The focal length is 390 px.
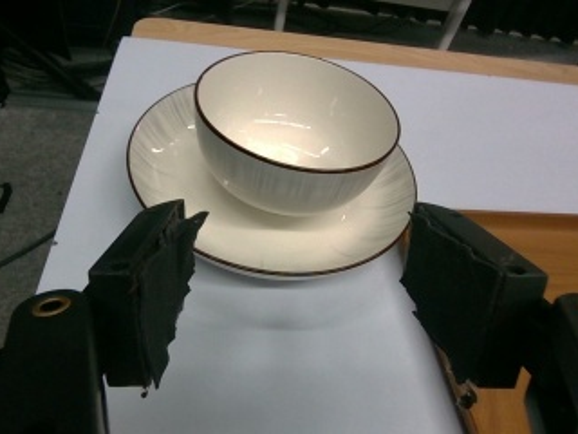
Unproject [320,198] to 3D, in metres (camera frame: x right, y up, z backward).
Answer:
(0.015, 0.009, -0.198)

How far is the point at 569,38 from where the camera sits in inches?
90.11

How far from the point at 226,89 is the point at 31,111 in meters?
1.279

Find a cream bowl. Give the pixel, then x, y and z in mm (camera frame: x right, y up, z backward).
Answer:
(295, 116), at (4, 71, -278)

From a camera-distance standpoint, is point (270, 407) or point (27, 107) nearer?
point (270, 407)

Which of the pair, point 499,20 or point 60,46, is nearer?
point 60,46

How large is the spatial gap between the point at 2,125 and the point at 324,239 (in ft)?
4.310

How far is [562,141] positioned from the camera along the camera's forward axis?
38.9 cm

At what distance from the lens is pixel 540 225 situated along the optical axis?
29.3cm

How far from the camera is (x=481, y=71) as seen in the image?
0.510 meters

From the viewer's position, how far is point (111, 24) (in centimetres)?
132.5

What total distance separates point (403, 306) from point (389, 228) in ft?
0.149

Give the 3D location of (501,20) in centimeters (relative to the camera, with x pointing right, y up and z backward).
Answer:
(114.1, 105.9, -218.6)

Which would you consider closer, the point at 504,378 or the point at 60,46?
the point at 504,378

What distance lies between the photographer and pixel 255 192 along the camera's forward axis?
0.199 meters

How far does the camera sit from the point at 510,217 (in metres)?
0.286

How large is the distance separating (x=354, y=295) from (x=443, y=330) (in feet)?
0.462

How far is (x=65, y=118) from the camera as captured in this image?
4.007 feet

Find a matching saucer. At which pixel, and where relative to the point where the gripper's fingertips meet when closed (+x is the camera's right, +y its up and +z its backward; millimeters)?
(168, 143), offset (-85, 52, -152)
